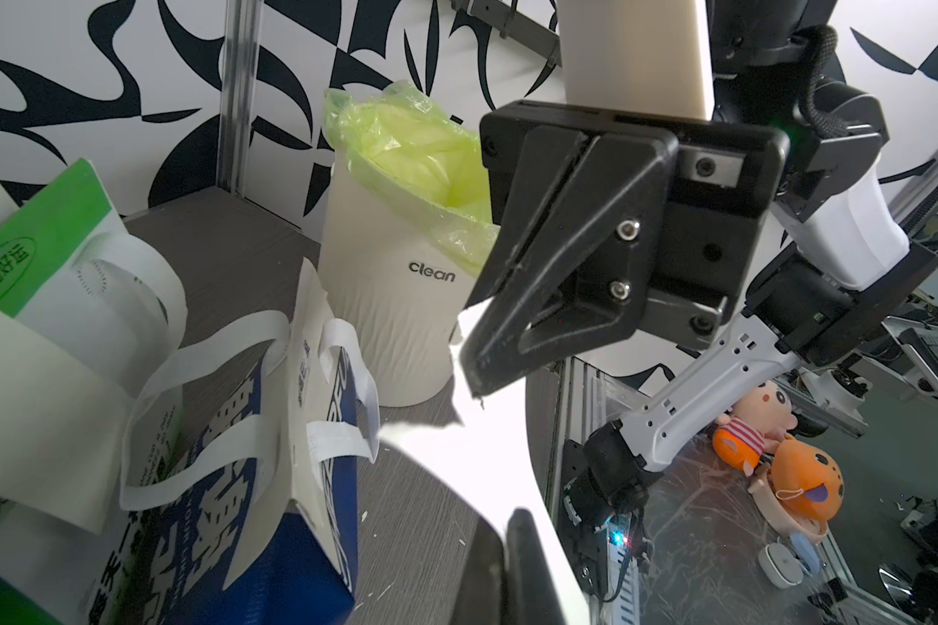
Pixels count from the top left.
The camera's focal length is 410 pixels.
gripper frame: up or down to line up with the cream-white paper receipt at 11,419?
Down
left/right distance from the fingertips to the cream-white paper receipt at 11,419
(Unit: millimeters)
Left 228 mm
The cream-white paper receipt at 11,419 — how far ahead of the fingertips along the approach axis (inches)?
3.4 in
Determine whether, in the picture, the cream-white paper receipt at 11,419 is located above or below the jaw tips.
Above
